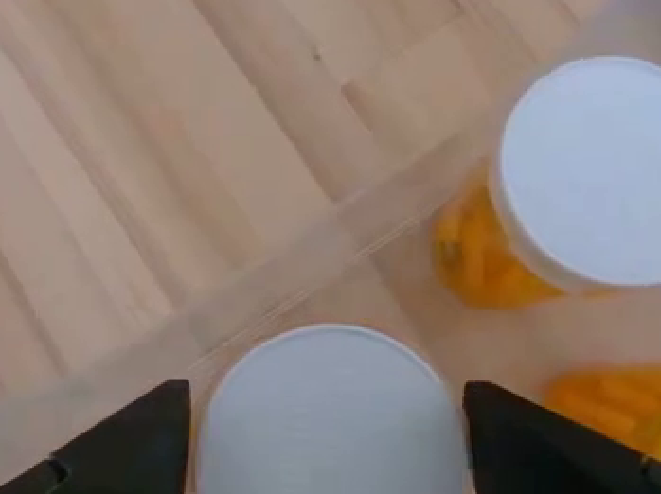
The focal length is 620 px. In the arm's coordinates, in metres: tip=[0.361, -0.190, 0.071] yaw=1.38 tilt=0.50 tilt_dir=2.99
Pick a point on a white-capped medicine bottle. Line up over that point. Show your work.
White-capped medicine bottle: at (330, 451)
Going straight down, the gripper lands at: (336, 405)
Error right in the image ≈ -0.002 m
Error up in the image ≈ -0.007 m
Image right, in the arm's axes = (cos(yaw), sin(yaw)) = (cos(1.38), sin(1.38)) = (0.190, 0.982)
Image up, in the arm's axes = (-sin(yaw), cos(yaw)) = (-0.982, 0.190)
Move = error right × image right + error up × image up = -0.002 × (0.190, 0.982) + (-0.007) × (-0.982, 0.190) = (0.006, -0.003) m
New position = tip + move = (0.361, -0.190) + (0.006, -0.003) = (0.367, -0.193) m
Length of the move = √(0.006² + (-0.003)²) = 0.007 m
Lined up before the move (within 0.02 m)? 0.007 < 0.02, so yes
